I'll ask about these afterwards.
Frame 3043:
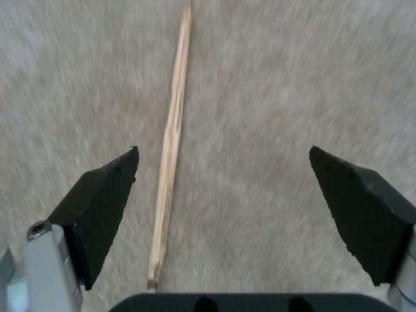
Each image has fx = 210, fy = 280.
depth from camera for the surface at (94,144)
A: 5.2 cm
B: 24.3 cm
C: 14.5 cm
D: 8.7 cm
B: 24.3 cm
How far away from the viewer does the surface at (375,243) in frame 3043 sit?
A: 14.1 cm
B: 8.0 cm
B: 8.0 cm
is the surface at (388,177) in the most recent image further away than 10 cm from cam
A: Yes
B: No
A: Yes
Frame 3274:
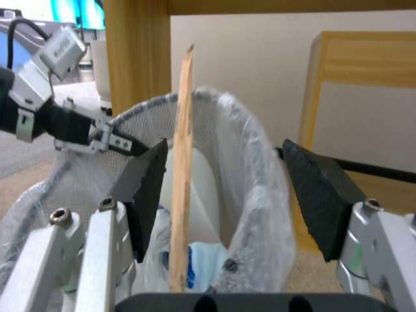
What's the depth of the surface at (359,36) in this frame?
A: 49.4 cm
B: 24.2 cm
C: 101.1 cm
A: 49.4 cm
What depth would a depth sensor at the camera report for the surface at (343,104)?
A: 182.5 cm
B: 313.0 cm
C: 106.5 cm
C: 106.5 cm
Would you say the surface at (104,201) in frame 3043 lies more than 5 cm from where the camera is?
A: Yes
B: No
A: Yes
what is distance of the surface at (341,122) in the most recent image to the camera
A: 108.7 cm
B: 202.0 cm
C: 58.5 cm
A: 108.7 cm
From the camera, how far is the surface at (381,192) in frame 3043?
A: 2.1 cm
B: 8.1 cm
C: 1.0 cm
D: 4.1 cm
B: 8.1 cm
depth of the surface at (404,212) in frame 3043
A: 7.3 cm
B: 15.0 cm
A: 7.3 cm
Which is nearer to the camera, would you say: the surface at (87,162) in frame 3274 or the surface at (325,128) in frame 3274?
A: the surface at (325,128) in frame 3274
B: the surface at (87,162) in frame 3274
B: the surface at (87,162) in frame 3274
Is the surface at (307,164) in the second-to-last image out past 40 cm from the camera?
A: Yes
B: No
B: No
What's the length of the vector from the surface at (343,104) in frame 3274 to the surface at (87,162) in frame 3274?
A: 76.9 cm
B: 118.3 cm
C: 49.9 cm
B: 118.3 cm
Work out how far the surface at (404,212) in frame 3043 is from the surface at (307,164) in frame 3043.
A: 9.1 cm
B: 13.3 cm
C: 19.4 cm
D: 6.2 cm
B: 13.3 cm
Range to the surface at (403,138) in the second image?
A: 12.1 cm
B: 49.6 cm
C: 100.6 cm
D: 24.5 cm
C: 100.6 cm
